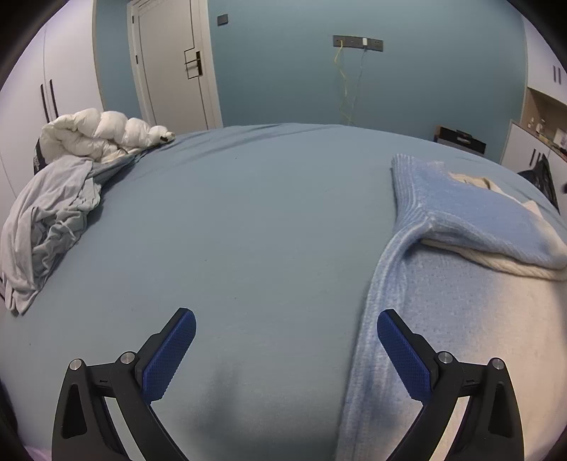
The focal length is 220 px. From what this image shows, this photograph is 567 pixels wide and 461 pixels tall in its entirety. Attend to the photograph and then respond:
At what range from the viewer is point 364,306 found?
8.10 inches

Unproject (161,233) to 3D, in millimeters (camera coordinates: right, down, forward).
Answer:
(-197, -19, 303)

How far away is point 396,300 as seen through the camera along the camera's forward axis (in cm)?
18.9

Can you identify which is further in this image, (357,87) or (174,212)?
(357,87)

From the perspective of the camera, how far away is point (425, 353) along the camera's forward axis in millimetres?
68

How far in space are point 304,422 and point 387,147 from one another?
0.61 m

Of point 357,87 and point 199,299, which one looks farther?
point 357,87

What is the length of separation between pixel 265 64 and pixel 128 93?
4.146 feet

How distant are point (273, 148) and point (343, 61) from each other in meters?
1.16

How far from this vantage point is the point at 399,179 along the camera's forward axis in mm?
328

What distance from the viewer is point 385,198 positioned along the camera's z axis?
0.34 m

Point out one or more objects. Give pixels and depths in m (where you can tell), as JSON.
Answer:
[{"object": "white duvet", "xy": [99, 135]}, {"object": "bed", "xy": [255, 227], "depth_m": 0.298}, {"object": "folded sweater", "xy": [471, 227]}]

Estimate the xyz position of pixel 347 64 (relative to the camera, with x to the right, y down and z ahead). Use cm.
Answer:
(39.7, -118.1, 102.3)

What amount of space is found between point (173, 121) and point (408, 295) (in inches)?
81.91

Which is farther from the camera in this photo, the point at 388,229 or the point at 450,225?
the point at 388,229

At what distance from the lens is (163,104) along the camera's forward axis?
1.40m

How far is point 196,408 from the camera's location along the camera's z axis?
140mm

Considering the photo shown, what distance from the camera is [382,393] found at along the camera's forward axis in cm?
13.0
